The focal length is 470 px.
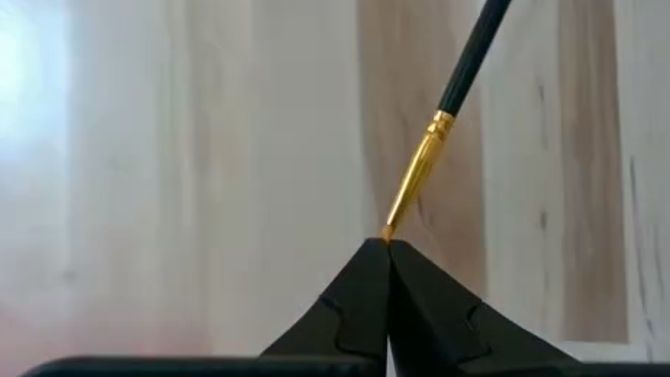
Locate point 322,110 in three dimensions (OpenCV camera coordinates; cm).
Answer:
(-0.5, -2.9, 17.9)

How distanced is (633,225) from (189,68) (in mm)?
175

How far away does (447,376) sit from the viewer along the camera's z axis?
6.2cm

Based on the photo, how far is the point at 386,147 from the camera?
172 mm

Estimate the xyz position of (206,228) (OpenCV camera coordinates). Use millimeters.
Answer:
(-52, 16, 191)

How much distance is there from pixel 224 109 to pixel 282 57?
0.032 m

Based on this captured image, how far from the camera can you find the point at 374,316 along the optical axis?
0.070 meters

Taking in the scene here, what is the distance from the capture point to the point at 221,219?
0.622 ft

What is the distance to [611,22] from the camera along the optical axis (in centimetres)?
15.2

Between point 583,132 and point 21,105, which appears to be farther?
point 21,105

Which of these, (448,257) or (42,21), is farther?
(42,21)

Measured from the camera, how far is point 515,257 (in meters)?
0.158

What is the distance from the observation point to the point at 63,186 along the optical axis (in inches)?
8.33

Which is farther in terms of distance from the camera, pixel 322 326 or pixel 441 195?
pixel 441 195

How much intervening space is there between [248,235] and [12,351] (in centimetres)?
13.1

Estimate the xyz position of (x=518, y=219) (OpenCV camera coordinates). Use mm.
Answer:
(63, 11, 159)

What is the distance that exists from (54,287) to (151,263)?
0.172ft

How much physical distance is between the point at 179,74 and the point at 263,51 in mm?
39

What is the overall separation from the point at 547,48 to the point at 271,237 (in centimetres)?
12.0

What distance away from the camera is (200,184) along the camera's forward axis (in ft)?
0.631

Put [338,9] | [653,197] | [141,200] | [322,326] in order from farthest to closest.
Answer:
[141,200] → [338,9] → [653,197] → [322,326]

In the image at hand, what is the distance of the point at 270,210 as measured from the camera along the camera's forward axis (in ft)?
0.603

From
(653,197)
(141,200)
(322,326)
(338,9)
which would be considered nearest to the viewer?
(322,326)
